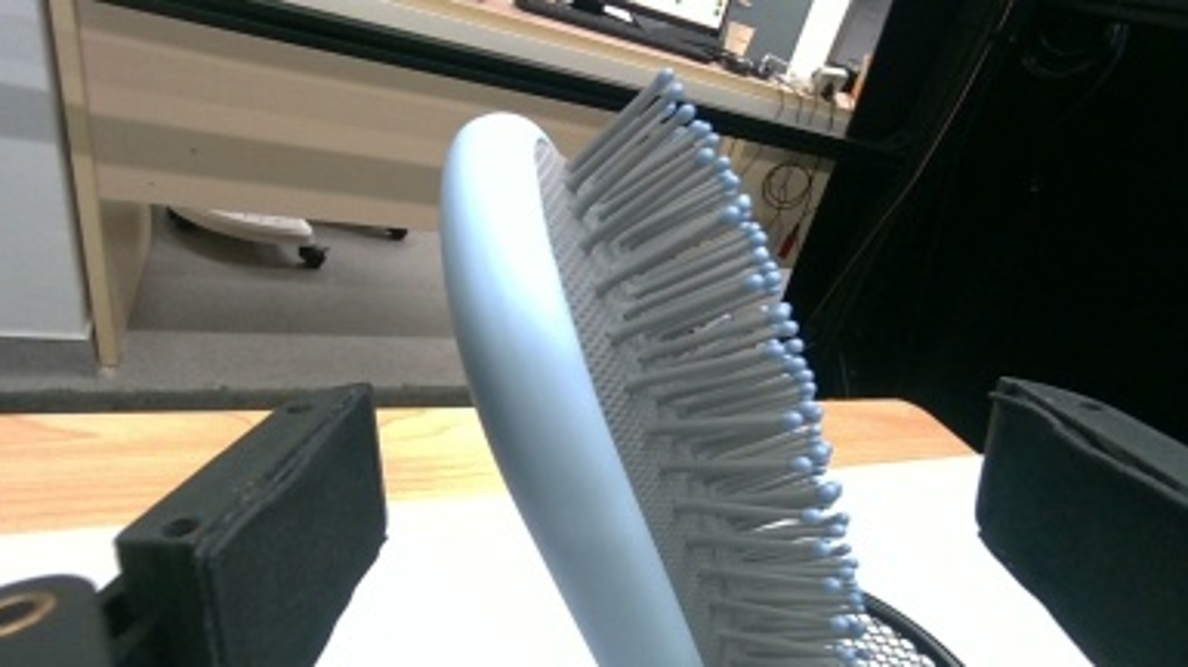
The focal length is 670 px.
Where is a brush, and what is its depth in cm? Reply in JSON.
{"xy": [640, 378], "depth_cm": 7.8}
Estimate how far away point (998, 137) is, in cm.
123.8
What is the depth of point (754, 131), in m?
1.107
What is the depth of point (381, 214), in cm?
128.6
